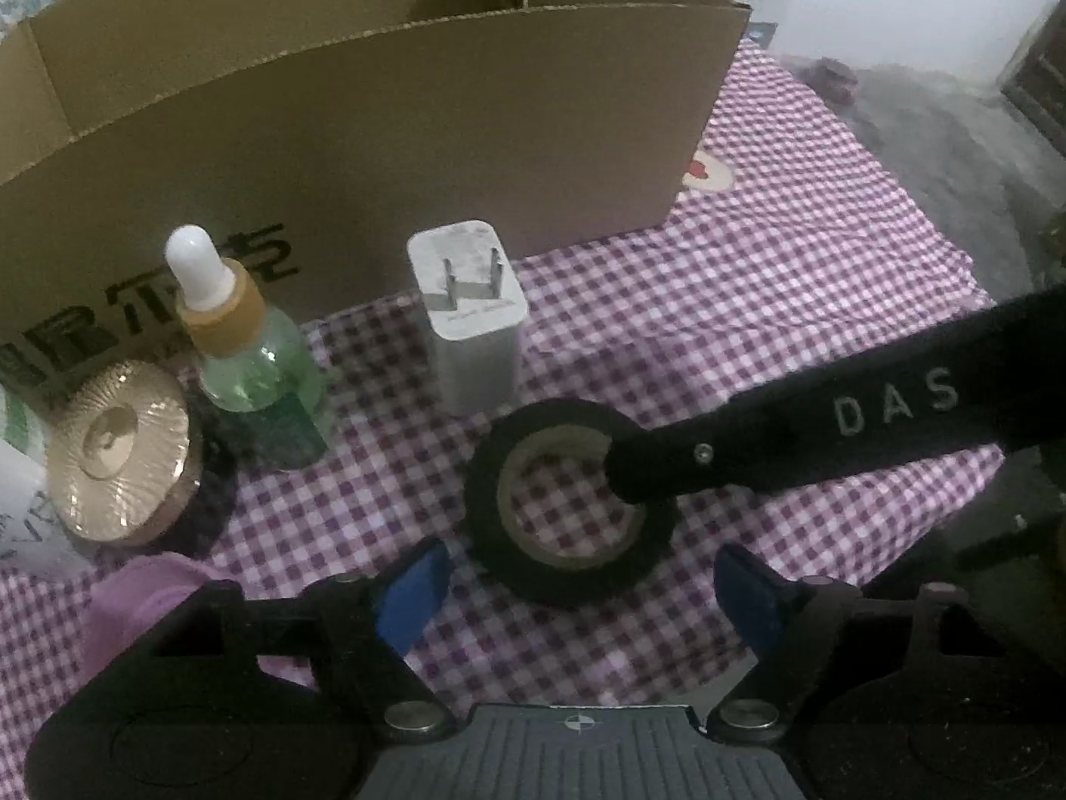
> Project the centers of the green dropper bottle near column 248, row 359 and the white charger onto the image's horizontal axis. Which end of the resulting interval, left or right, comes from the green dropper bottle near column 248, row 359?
left
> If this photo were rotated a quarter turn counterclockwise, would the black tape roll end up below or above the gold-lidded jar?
above
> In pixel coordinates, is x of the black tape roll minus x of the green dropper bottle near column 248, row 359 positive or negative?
positive
